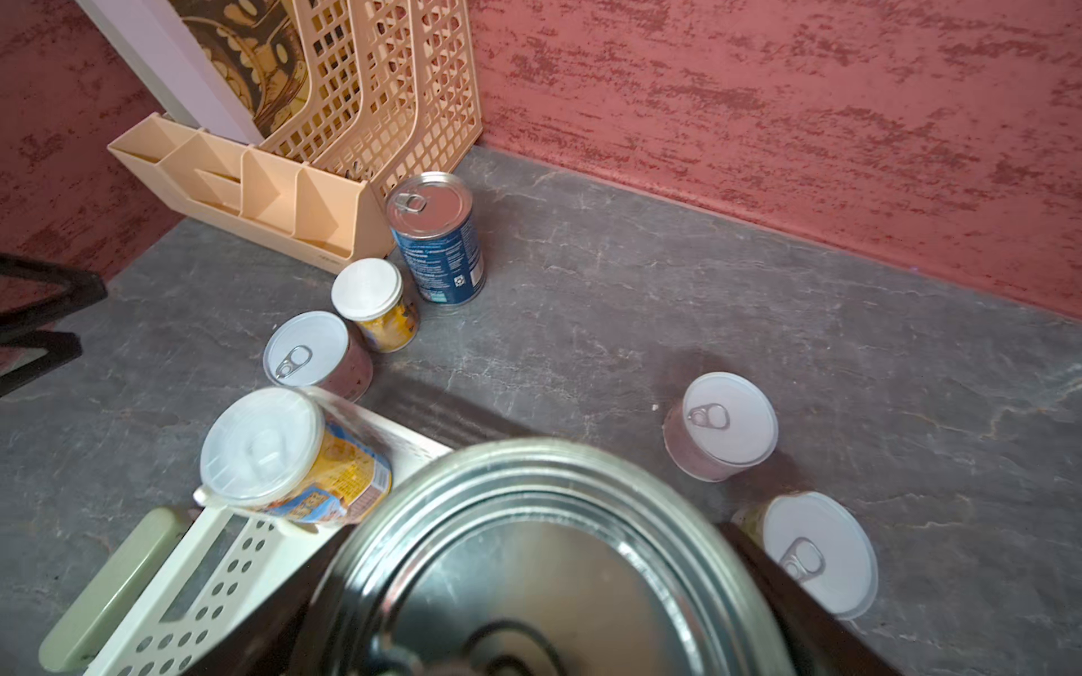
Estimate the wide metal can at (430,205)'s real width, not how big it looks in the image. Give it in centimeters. 7.6 cm
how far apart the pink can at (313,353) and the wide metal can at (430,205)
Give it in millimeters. 170 mm
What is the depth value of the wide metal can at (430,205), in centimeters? 37.5 cm
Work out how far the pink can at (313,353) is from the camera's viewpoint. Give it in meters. 0.349 m
